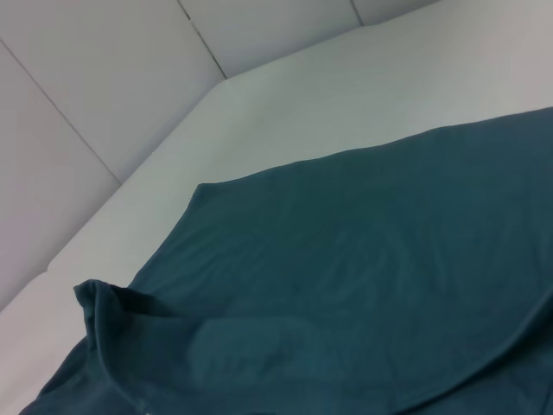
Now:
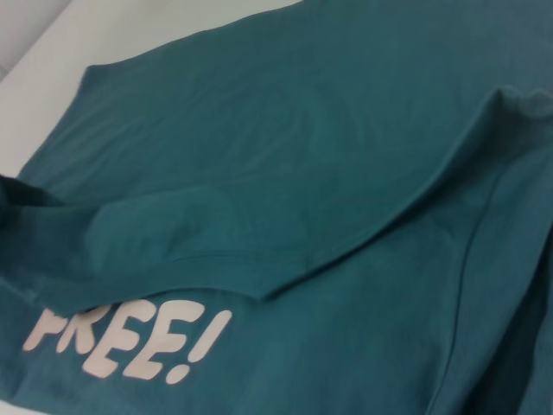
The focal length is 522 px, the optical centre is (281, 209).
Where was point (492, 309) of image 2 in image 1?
out of view
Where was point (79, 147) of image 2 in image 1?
[187, 260]
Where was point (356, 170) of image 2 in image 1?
[438, 316]
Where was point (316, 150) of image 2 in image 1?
[401, 290]
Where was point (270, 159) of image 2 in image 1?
[357, 294]
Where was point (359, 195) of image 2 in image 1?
[440, 342]
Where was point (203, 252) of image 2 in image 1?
[294, 379]
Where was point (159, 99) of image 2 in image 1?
[259, 222]
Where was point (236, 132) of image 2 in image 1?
[327, 263]
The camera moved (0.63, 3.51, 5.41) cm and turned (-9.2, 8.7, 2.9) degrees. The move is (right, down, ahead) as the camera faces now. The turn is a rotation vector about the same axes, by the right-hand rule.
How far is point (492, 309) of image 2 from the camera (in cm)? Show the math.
Same point in image 1: out of view, so can't triangulate
Depth ≈ 23.7 cm
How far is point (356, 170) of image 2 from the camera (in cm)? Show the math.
Same point in image 1: (438, 316)
Lens distortion: small
With the camera's turn undone = (438, 316) rotated by (9.2, -8.7, -2.9) degrees = (355, 223)
Disparity in y = 223 − 170 = 53 px
Pixels from centre = 223 − 209 = 14 px
Depth = (focal length × move down − pixels from centre × move ahead) ÷ disparity = (522 × 3.51 − 14 × 5.41) ÷ 53 = (1832.22 − 75.74) ÷ 53 = 1756.48 ÷ 53 = 33.1 cm
